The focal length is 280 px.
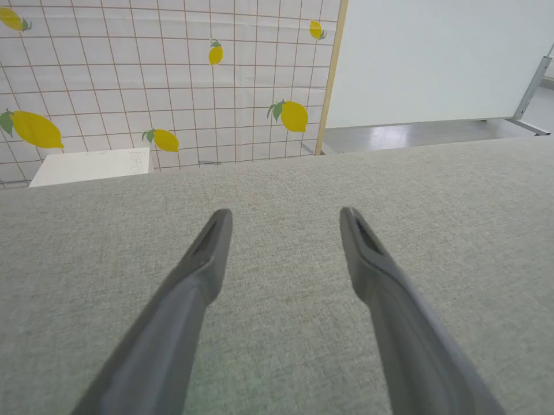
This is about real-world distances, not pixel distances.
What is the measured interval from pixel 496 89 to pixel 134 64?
4.636 feet

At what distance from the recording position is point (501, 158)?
0.29 metres

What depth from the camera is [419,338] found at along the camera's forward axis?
0.06 m

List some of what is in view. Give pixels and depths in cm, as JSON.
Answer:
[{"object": "white panel", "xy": [444, 58], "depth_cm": 99.4}]

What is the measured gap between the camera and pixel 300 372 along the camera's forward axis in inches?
4.19

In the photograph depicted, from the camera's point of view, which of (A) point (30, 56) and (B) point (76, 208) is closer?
(B) point (76, 208)

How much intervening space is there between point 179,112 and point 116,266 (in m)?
0.59

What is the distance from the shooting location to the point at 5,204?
0.585ft

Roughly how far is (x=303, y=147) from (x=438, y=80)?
65.6 centimetres

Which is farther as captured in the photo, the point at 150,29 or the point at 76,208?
the point at 150,29

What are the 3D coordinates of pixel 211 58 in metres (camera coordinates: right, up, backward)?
(-0.145, 0.329, -0.604)

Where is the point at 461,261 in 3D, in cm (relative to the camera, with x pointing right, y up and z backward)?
(10.4, -3.1, -15.8)

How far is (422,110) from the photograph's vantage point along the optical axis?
111.9 centimetres

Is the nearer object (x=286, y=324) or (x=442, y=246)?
(x=286, y=324)

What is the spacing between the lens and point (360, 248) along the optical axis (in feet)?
0.28

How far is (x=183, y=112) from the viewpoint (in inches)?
25.77

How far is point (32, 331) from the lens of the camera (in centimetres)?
11.1

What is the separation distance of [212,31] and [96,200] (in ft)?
1.75
